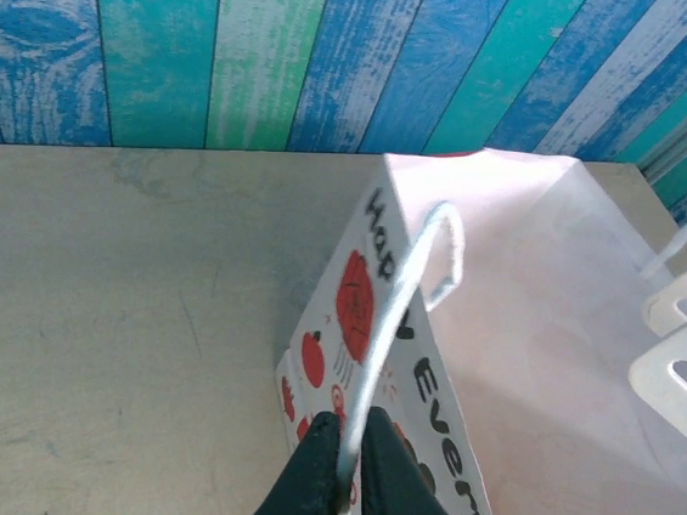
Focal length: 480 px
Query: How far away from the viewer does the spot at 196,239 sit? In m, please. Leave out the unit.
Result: 0.453
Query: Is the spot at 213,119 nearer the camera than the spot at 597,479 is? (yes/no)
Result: no
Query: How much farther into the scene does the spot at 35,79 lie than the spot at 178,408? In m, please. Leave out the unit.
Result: 0.059
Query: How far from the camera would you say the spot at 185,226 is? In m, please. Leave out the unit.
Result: 0.459
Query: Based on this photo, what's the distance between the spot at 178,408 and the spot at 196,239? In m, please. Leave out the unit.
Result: 0.161
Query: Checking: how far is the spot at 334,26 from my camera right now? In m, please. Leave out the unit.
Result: 0.462
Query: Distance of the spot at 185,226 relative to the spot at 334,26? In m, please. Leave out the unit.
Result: 0.242
